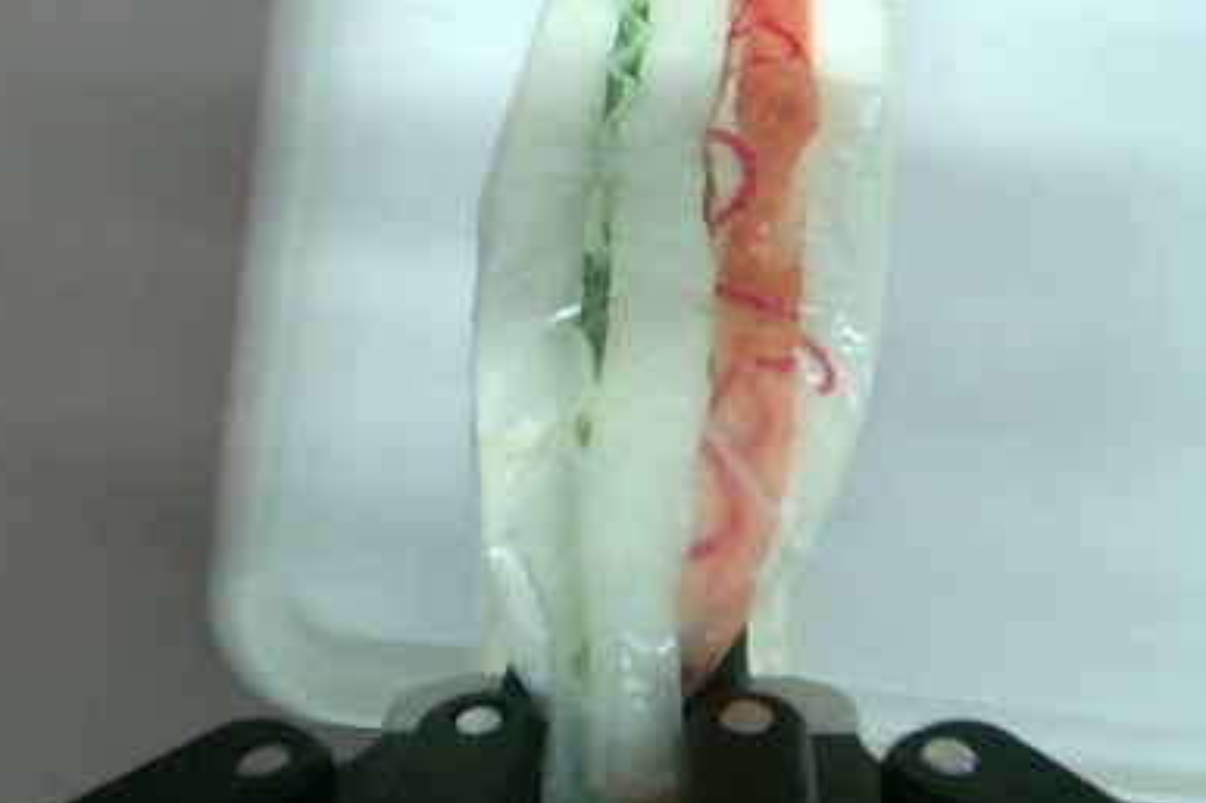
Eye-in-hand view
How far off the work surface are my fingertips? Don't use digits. five inches
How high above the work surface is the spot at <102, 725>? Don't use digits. zero inches
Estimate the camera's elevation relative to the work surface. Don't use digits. eleven inches
